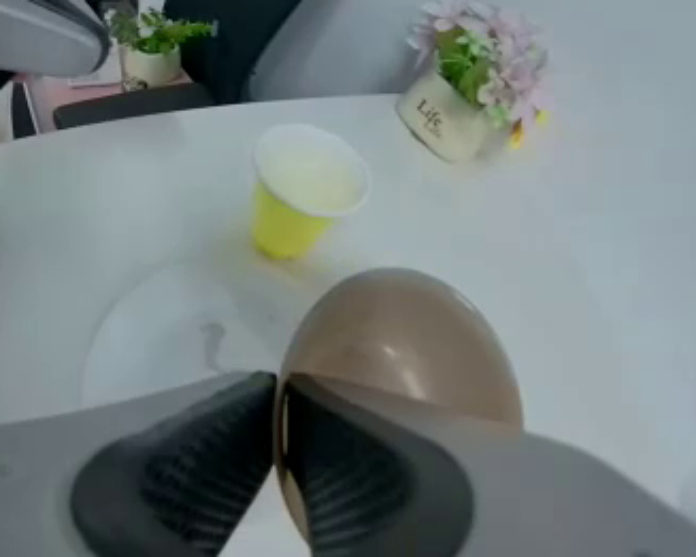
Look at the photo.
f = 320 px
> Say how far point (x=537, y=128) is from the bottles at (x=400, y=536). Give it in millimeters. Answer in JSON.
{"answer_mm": null}
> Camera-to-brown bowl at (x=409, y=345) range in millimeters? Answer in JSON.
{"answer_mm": 142}
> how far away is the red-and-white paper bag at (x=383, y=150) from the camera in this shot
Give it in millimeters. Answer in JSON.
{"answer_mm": null}
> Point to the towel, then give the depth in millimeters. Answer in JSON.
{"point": null, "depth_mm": null}
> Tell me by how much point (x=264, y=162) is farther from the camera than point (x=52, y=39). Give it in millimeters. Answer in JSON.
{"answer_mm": 95}
